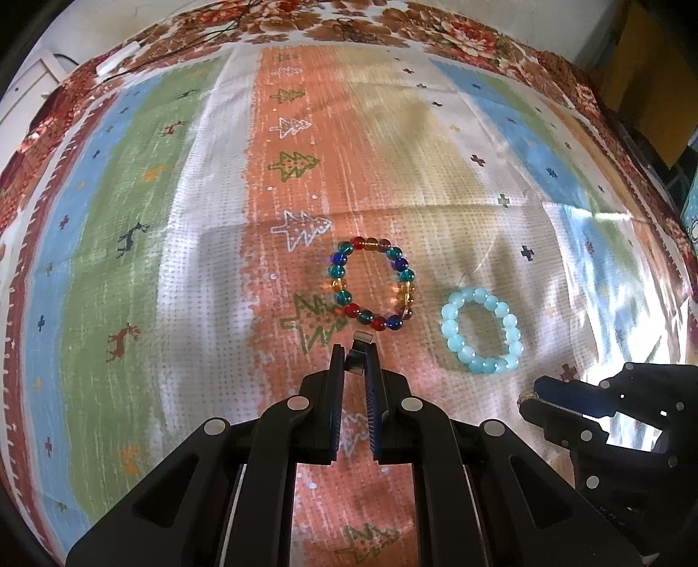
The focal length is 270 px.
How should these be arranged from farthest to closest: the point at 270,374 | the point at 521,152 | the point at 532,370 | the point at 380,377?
the point at 521,152
the point at 532,370
the point at 270,374
the point at 380,377

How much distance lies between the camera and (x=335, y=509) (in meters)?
0.116

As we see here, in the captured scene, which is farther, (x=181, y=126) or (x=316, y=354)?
(x=181, y=126)

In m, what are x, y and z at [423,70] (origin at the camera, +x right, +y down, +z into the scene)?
(0.119, -0.374, 0.335)

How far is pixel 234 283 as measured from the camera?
0.161 metres

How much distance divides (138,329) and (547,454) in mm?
310

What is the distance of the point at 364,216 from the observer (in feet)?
0.640

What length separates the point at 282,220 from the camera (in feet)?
0.606

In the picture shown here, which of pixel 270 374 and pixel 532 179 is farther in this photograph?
pixel 532 179

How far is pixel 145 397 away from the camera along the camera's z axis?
12.0 cm

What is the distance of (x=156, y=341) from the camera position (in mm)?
135

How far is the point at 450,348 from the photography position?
0.165 meters

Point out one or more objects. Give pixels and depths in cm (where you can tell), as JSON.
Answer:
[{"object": "multicolour bead bracelet", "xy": [373, 285]}, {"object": "small silver ring", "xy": [359, 352]}, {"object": "patterned cloth", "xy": [152, 227], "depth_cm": 16.4}]

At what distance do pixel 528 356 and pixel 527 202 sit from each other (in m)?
0.162

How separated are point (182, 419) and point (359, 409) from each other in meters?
0.108

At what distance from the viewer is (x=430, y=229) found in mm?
198

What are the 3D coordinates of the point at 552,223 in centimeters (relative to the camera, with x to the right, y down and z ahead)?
(21.1, -6.9, 22.2)

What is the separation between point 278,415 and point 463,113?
0.384 metres
